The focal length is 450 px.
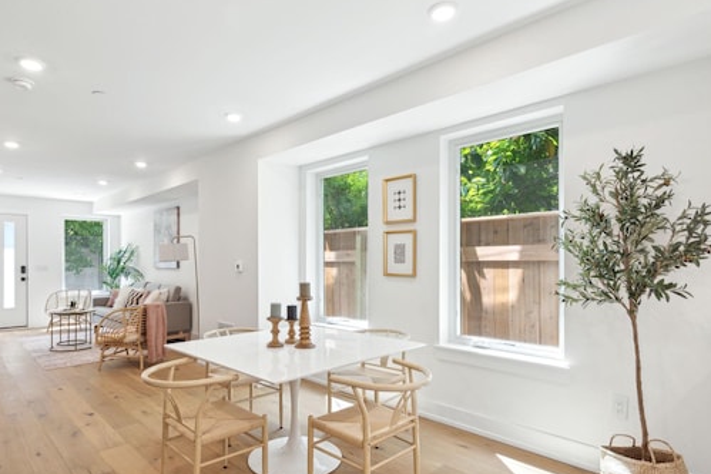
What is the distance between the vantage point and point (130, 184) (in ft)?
22.5

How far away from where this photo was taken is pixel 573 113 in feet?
9.60

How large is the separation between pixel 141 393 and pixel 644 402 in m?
3.87

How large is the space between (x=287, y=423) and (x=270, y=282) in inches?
61.6

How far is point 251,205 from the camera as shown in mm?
4540

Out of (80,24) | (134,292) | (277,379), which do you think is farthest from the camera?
(134,292)

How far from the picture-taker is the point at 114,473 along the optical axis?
96.7 inches

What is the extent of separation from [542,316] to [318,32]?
232 cm

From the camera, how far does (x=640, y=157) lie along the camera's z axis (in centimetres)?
252

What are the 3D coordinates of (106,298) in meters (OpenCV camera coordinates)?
(-4.33, 1.06, 7.38)

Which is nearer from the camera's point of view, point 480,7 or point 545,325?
point 480,7

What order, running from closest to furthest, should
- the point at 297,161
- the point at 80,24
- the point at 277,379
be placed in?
the point at 277,379 < the point at 80,24 < the point at 297,161

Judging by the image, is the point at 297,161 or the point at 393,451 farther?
the point at 297,161

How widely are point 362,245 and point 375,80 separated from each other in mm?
1646

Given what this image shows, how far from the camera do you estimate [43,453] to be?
267 cm

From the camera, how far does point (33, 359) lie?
17.0ft

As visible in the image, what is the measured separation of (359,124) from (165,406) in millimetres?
2356

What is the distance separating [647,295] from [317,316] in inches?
120

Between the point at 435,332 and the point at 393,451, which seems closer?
the point at 393,451

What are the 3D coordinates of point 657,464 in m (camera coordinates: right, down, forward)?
(1.46, 1.12, 2.26)

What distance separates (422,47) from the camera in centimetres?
277

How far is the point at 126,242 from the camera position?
8.61 m

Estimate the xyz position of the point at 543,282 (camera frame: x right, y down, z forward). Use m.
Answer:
(1.26, 0.32, 3.15)
